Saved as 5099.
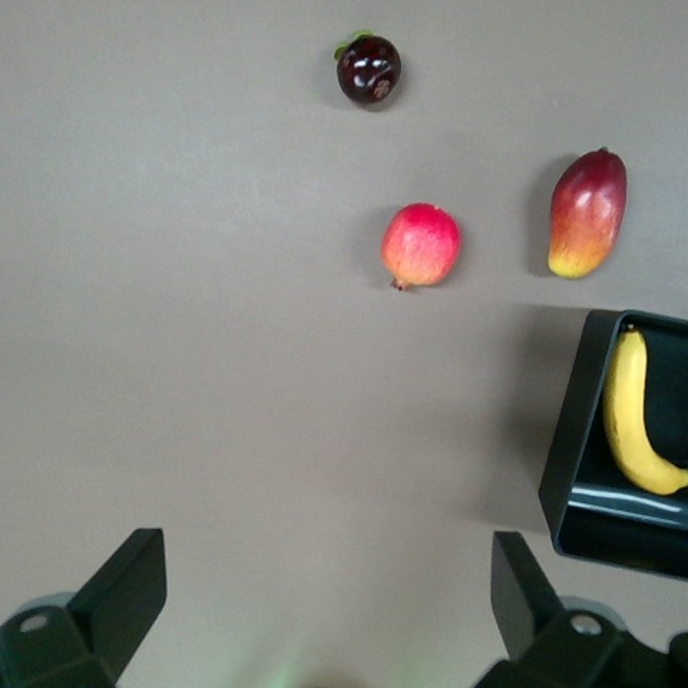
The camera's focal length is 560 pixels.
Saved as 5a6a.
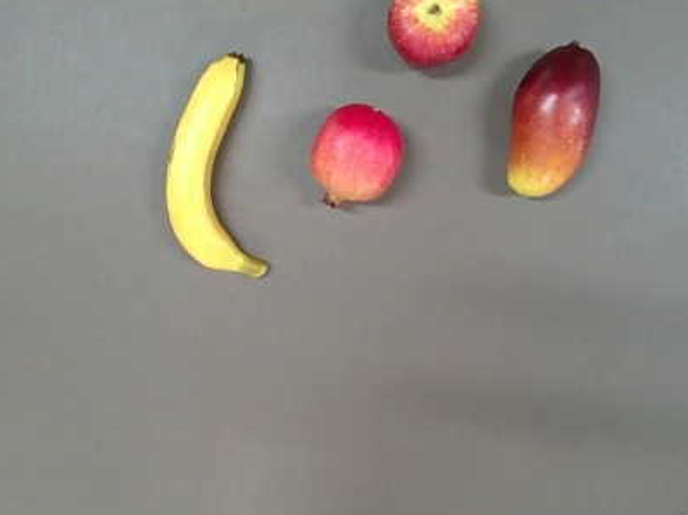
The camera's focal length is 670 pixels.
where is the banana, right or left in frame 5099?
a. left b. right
b. right
